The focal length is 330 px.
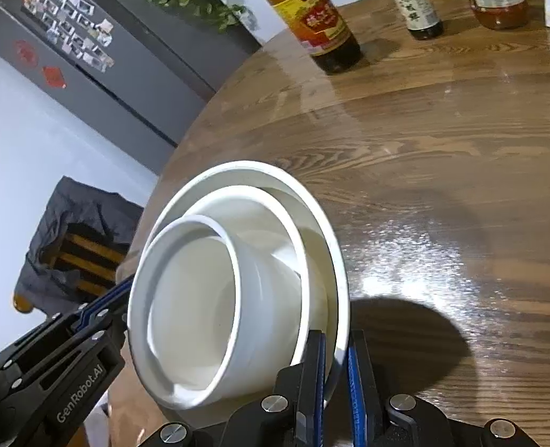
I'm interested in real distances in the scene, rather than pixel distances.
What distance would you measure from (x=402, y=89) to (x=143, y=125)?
1462 millimetres

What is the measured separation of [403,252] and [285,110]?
277 mm

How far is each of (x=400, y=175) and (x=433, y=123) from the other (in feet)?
0.208

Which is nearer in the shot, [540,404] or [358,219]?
[540,404]

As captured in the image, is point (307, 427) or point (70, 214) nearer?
point (307, 427)

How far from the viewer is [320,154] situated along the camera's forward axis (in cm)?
32.8

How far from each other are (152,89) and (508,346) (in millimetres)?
1430

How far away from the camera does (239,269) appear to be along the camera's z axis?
4.53 inches

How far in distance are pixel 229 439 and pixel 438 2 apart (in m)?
0.535

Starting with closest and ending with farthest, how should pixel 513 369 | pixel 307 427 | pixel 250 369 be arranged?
1. pixel 307 427
2. pixel 250 369
3. pixel 513 369

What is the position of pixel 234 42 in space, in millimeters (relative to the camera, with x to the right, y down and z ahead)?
(-213, -825, 1325)

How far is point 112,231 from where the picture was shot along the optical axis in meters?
0.989

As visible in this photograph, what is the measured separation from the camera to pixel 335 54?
0.366 meters

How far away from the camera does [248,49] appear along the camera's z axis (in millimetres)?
1394

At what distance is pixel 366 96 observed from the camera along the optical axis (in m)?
0.334

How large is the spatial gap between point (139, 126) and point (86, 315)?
1558 mm

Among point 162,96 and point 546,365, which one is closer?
point 546,365

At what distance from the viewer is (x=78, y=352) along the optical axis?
0.113 m

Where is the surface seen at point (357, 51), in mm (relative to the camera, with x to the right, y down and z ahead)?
(98, -227, 375)

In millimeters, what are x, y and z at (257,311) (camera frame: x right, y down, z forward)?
(-7, 31, 114)

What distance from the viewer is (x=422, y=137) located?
0.847 feet

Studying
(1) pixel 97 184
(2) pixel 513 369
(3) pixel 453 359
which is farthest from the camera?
(1) pixel 97 184

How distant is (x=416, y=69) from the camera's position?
308mm
